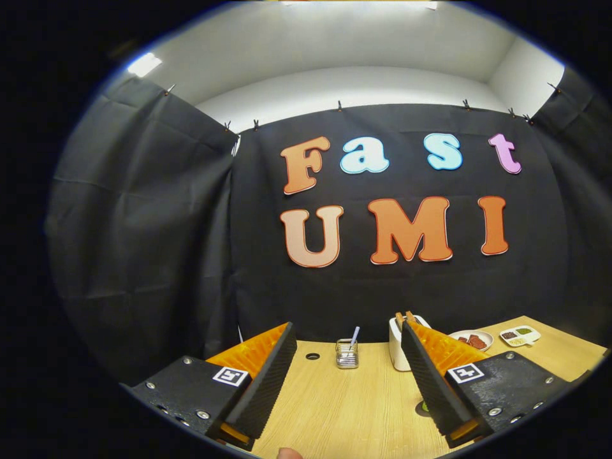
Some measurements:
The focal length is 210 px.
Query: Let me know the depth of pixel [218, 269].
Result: Roughly 938 millimeters from the viewpoint.
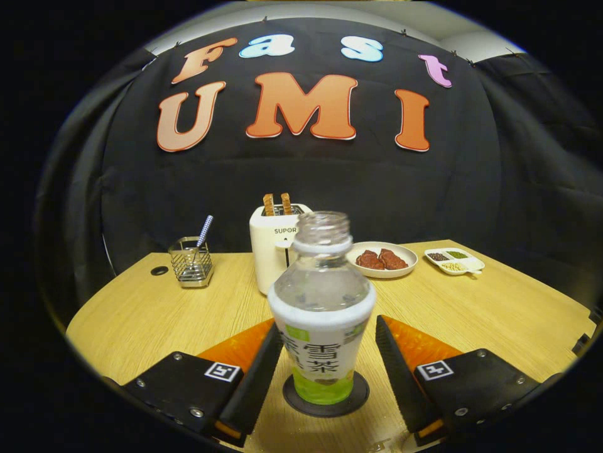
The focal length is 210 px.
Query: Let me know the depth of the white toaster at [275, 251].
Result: Roughly 338 millimeters from the viewpoint.
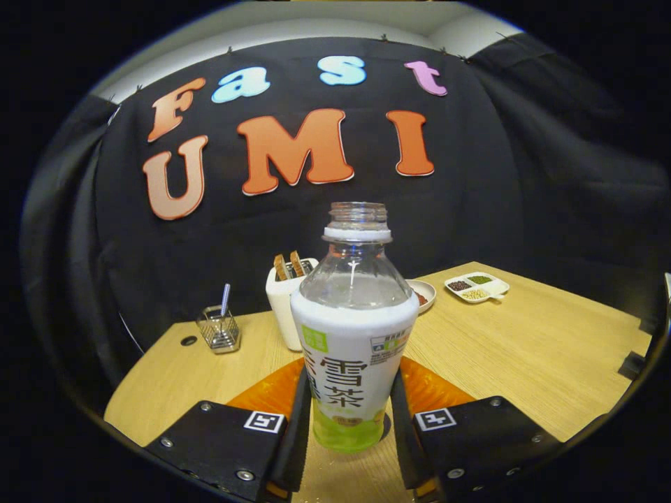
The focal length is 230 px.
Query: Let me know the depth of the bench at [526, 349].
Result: Roughly 267 millimeters from the viewpoint.
